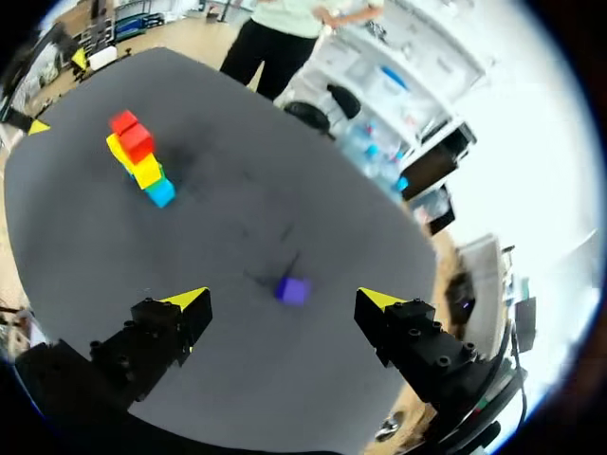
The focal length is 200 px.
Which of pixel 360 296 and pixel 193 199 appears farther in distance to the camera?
pixel 193 199

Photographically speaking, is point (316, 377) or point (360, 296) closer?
point (360, 296)

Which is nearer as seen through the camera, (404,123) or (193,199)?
(193,199)

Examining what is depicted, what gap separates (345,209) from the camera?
1.232ft

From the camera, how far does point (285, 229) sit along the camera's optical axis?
1.014ft

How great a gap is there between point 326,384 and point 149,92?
0.68m

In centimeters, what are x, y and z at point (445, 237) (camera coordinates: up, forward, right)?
(-20.0, 186.1, 184.6)

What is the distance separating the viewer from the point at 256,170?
333 millimetres

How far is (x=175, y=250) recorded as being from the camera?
23.5 centimetres

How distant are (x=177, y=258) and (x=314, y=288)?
20.0cm

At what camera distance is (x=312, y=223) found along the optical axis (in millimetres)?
334

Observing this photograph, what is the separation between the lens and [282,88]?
87.2cm

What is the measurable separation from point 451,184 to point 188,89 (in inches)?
86.57

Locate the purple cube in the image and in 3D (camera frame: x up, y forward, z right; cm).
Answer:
(292,291), at (-9.0, 24.5, 0.3)

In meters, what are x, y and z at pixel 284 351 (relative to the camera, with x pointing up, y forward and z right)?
(-0.181, 0.236, -0.009)

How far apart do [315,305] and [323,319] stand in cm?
2.7

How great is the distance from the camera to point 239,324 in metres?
0.23

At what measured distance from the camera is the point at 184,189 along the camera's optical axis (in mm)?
271
